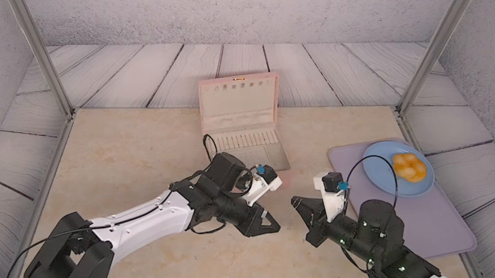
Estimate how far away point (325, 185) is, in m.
0.668
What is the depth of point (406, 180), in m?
1.027
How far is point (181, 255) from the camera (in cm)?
90.3
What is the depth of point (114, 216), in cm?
52.1
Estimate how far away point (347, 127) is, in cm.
118.7
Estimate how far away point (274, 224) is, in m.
0.764
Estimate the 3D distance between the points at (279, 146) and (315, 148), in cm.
15.7
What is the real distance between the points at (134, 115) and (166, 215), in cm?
72.4
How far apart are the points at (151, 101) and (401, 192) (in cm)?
83.8
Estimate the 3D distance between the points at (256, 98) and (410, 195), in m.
0.510
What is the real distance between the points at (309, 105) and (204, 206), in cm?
76.4
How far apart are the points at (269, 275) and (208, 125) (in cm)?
44.8
